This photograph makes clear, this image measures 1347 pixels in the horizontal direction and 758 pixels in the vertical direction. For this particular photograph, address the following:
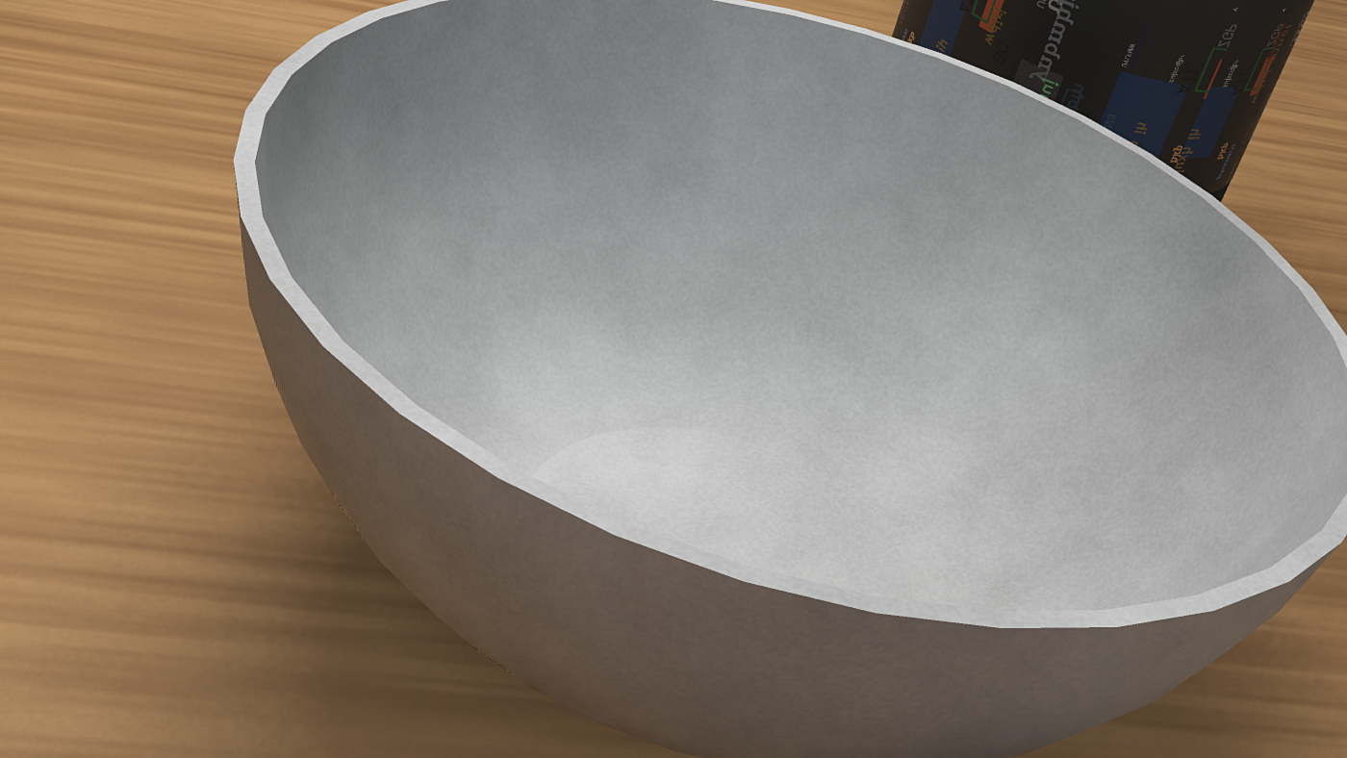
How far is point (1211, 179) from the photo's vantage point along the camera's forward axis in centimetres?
40.5

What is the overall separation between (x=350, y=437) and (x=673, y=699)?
0.053 meters

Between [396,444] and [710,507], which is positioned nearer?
[396,444]

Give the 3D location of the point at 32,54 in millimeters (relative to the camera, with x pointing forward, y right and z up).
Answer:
(416, -150, 76)

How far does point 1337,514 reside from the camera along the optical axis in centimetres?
24.7

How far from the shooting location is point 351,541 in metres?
0.303

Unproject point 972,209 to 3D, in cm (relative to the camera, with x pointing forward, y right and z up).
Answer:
(35.6, 6.0, 3.4)

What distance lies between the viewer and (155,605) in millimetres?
280

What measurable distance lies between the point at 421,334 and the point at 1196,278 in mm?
142

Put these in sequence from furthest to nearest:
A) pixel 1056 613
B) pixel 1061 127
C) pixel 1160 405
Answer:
pixel 1061 127, pixel 1160 405, pixel 1056 613

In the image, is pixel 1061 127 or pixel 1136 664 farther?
pixel 1061 127

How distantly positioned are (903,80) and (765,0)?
0.208 m

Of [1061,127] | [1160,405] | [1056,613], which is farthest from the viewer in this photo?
[1061,127]

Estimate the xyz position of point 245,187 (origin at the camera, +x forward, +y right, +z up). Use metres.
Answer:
(0.250, -0.060, 0.027)

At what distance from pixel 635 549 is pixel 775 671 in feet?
0.080

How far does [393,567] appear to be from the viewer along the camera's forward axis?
25.0 cm

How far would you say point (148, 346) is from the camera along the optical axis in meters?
0.334

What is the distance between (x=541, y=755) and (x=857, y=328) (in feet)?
0.409

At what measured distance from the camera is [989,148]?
0.353 m

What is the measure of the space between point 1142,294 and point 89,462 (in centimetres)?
19.3

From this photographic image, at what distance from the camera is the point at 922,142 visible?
0.358 metres

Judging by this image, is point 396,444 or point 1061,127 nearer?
point 396,444

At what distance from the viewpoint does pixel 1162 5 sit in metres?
0.370
